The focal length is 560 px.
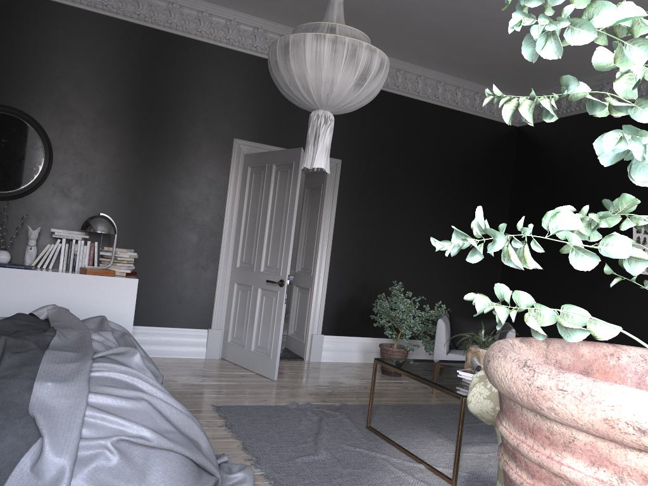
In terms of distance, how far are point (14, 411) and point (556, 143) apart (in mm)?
7206

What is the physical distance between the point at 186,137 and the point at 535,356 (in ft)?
19.8

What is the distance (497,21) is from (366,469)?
15.1 ft

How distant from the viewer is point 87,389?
233cm

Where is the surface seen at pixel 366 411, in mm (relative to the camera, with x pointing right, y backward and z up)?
(375, -4930, -1378)

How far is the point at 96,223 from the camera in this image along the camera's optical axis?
17.1 ft

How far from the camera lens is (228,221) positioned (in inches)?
253

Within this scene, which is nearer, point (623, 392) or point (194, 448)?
point (623, 392)

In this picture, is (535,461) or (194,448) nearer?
(535,461)

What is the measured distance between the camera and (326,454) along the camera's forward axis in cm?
371

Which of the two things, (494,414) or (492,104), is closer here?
(494,414)

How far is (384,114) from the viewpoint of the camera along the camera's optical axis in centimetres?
725

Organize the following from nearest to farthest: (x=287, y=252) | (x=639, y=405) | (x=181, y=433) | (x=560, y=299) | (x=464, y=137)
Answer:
(x=639, y=405)
(x=181, y=433)
(x=287, y=252)
(x=560, y=299)
(x=464, y=137)

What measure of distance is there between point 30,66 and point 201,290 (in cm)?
284

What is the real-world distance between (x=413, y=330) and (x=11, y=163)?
14.9ft

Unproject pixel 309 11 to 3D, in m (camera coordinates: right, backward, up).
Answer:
(-0.16, -6.04, 2.61)

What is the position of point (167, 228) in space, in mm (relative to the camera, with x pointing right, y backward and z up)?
(-1720, -6160, 286)

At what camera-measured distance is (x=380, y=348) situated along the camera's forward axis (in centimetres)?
736

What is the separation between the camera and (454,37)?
6269mm

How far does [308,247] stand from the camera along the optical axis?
24.0 ft

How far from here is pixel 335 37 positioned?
128 inches

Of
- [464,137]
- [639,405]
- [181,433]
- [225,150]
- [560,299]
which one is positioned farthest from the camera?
[464,137]

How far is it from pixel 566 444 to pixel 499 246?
17 cm
